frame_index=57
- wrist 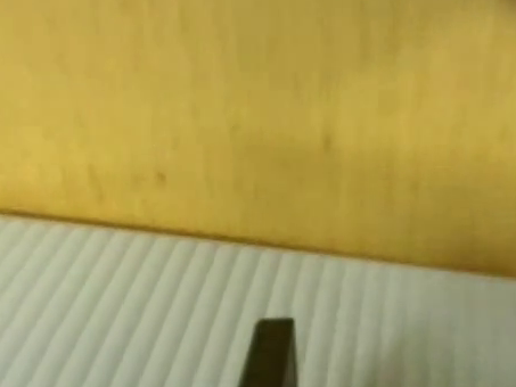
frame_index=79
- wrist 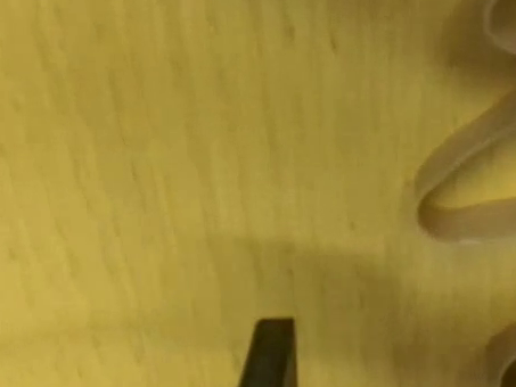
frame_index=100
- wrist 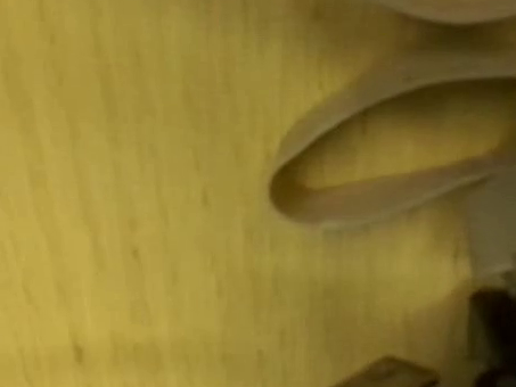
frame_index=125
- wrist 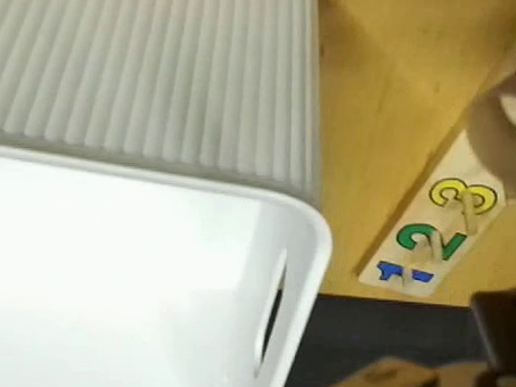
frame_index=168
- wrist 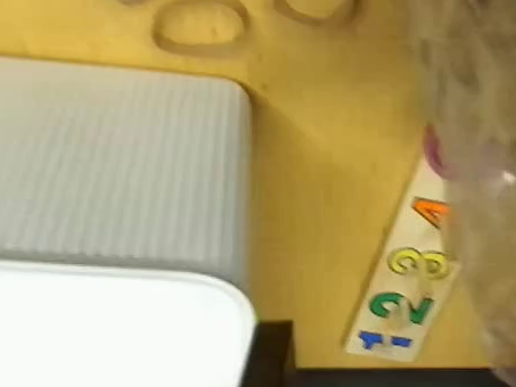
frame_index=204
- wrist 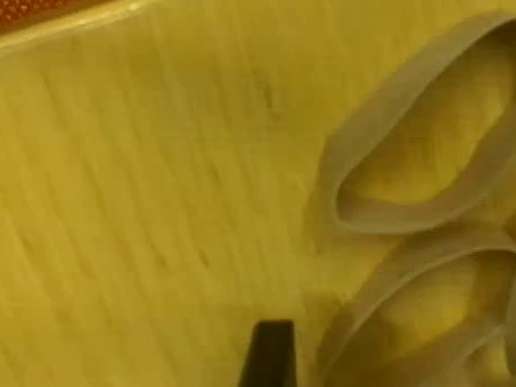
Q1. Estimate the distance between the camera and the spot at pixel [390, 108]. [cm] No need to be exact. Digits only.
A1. 16

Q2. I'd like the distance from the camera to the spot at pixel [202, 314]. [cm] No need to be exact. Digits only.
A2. 18

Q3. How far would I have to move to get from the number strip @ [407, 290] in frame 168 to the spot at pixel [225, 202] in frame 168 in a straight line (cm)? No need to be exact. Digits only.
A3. 21

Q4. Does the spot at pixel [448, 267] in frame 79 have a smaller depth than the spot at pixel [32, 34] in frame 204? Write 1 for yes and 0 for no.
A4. 0

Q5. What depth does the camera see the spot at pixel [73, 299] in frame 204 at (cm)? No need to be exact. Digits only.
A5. 18

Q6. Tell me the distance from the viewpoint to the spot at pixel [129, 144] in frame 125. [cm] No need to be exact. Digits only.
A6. 29

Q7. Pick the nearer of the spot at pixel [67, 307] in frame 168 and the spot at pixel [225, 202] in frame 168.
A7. spot at pixel [225, 202] in frame 168

